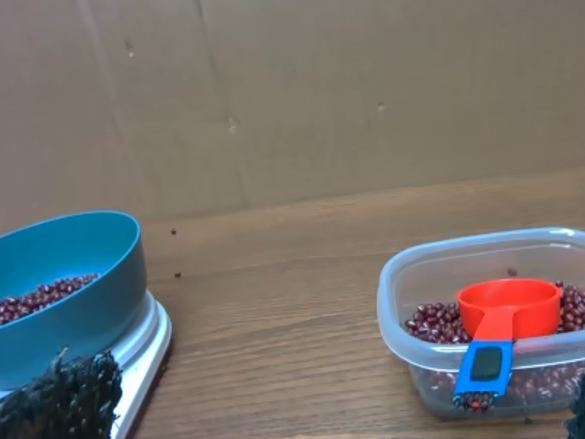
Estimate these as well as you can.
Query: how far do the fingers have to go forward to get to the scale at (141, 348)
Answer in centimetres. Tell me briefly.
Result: The scale at (141, 348) is 21 cm ahead.
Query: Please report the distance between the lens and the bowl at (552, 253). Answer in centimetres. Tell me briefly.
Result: About 34 cm.
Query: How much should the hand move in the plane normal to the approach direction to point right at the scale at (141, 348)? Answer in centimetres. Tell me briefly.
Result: It's 16 cm to the left and 18 cm down.
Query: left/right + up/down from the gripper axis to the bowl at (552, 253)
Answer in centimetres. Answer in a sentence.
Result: It's 14 cm to the right and 10 cm down in the gripper's frame.
